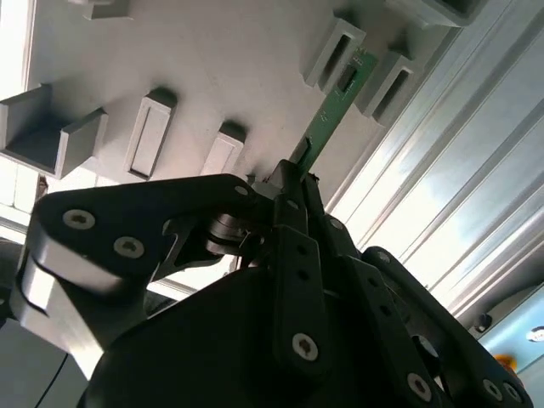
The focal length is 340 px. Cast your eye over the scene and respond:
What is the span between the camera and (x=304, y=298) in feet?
0.254

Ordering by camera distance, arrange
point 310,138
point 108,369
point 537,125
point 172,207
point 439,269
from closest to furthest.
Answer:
point 108,369 < point 172,207 < point 310,138 < point 537,125 < point 439,269

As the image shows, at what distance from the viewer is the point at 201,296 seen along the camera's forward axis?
7.5 centimetres

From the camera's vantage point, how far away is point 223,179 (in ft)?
0.392

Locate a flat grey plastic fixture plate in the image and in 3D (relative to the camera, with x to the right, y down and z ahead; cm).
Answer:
(212,51), at (-3.3, -8.5, 19.1)

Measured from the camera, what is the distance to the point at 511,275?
27.7 centimetres

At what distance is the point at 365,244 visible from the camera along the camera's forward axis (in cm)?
26.7

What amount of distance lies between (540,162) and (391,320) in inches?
8.48

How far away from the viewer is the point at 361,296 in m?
0.088

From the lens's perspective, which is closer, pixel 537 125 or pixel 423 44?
pixel 423 44

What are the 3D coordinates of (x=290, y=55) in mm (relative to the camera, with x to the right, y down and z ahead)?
(11, -83, 191)

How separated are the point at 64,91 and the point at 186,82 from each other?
7.8cm

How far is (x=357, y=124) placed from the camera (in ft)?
0.695

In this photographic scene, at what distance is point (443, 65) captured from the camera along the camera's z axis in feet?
0.641

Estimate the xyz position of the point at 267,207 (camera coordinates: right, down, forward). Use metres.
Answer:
(-0.001, 0.002, 0.126)

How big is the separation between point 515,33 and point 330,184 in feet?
0.442

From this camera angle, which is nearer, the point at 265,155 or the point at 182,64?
the point at 182,64

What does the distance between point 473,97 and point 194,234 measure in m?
0.191
